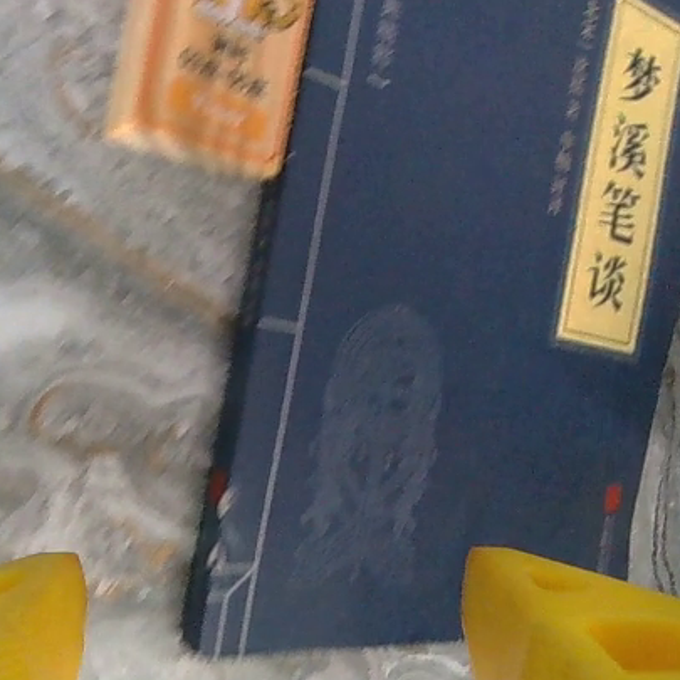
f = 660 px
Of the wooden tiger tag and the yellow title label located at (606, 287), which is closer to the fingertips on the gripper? The wooden tiger tag.
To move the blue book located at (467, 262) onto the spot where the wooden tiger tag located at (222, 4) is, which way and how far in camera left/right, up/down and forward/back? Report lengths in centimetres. 5.5 cm left, 3.8 cm up and 4.5 cm back.
